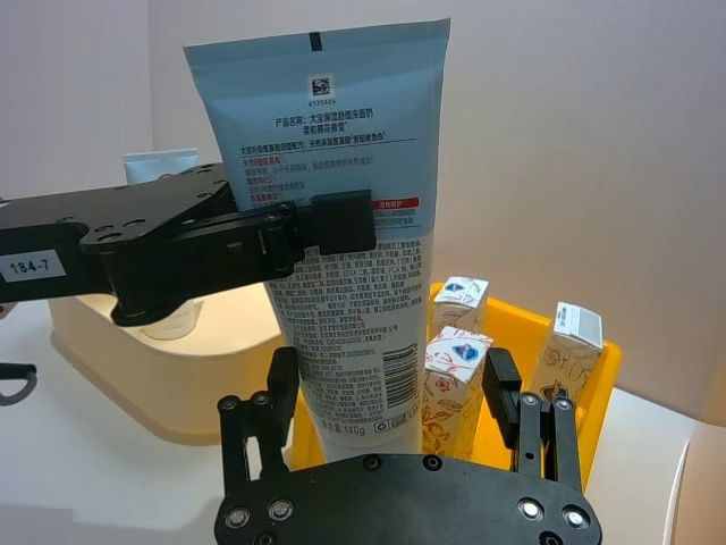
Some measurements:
larger camera distance the white tag seen at x=28, y=269 or point x=572, y=194 = Point x=572, y=194
measured depth of point x=575, y=184 = 0.431 meters
farthest of point x=145, y=513 and the light-blue tube seen at x=323, y=126 = Point x=145, y=513
distance camera to point x=309, y=522 = 0.108 meters
range to point x=60, y=495 = 0.271 meters
d(the light-blue tube seen at x=323, y=126, the white tag seen at x=28, y=269) = 0.100 meters
sensor-to-point x=449, y=492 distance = 0.112 meters
true distance point x=145, y=513 to point x=449, y=492 = 0.235 meters
